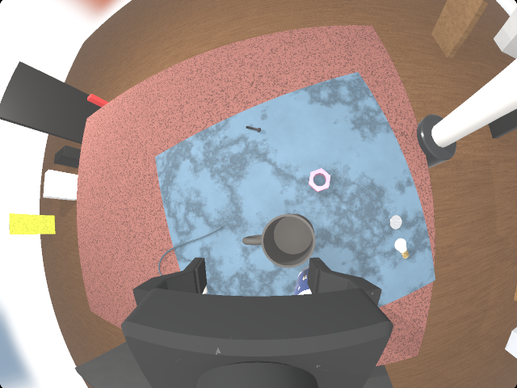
> Measure the sideways offset of the coin seen at (395, 221) from the jaws. In centimeters, please.
22.8 cm to the right
> how far left-right is the bulb seen at (401, 247) relative to the hand
In centimeters, please.
22.9 cm to the right
> Horizontally speaking, is the spot at (202, 106) right of the tool tip? (Y/N)
N
> Relative to the gripper's current aim, how far over and up or down is the nut seen at (319, 173), in centimeters?
9.8 cm to the right / 8.0 cm up
